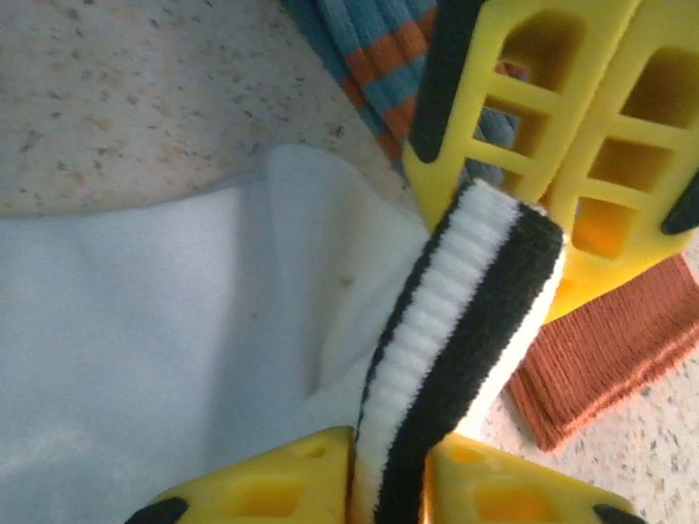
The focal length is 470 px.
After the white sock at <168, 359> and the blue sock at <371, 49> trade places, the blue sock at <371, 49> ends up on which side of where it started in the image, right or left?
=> Left
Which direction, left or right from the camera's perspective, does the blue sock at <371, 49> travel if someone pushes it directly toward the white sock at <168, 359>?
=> Left
